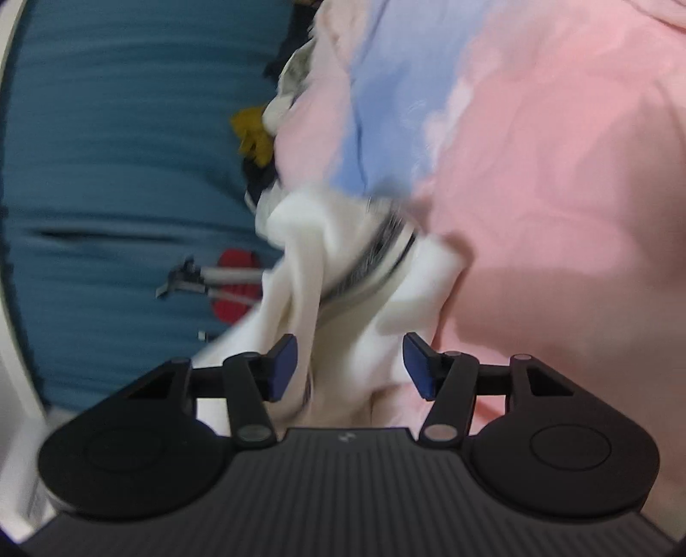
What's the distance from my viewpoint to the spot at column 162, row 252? ~62.4 in
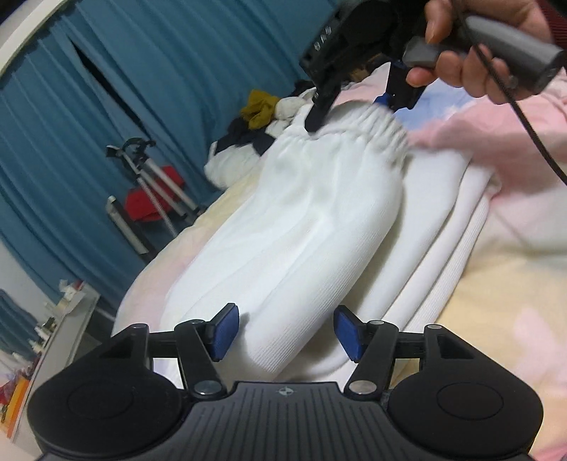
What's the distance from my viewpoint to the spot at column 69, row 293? ~58.8 in
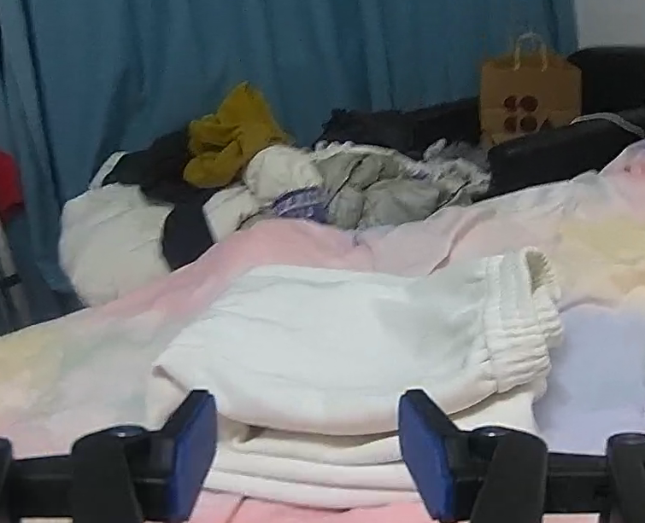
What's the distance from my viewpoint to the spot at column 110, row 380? ~26.6 in
